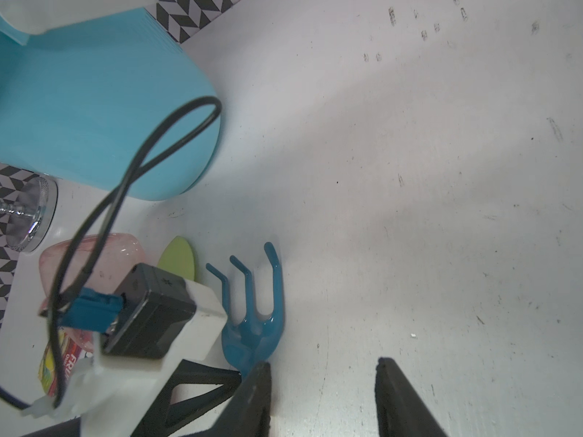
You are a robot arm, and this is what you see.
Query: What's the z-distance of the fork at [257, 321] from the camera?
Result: The camera is 215 millimeters from the fork at [257, 321].
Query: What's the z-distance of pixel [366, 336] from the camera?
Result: The camera is 171 millimeters from pixel [366, 336].
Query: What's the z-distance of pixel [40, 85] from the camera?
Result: The camera is 171 millimeters from pixel [40, 85].
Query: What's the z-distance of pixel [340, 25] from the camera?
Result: The camera is 256 millimeters from pixel [340, 25].
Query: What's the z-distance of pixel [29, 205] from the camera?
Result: The camera is 498 millimeters from pixel [29, 205].
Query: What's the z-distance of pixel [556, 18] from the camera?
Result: The camera is 163 millimeters from pixel [556, 18].
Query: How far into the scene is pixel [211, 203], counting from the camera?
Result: Around 280 millimeters.
